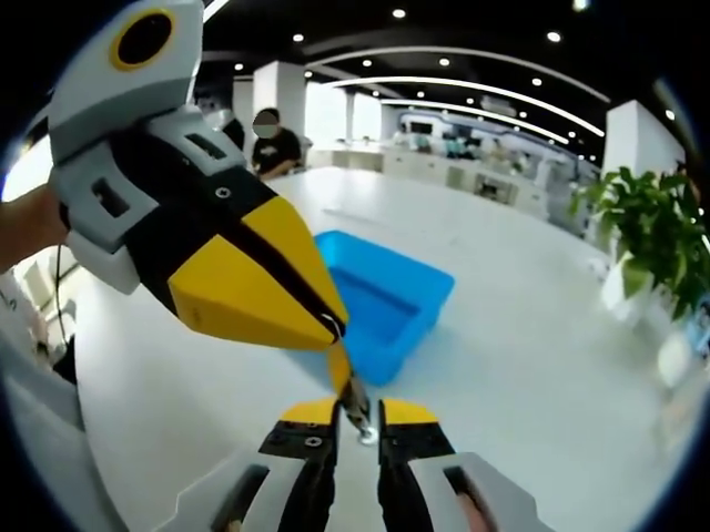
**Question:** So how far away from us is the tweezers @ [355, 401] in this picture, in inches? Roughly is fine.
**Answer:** Roughly 4 inches.

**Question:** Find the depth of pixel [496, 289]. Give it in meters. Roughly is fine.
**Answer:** The depth is 0.30 meters.

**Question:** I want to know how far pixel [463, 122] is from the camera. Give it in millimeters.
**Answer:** About 3753 millimeters from the camera.

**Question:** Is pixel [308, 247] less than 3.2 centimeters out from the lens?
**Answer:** No

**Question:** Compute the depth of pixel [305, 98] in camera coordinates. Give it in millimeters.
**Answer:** Pixel [305, 98] sits about 3071 millimeters away.

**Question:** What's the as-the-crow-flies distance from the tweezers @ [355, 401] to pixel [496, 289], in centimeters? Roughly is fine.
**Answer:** Roughly 29 centimeters in a straight line.

